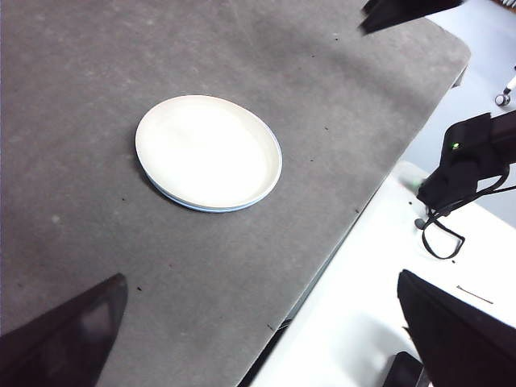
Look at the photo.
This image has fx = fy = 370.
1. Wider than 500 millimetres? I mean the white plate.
nope
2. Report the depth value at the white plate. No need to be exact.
536 millimetres
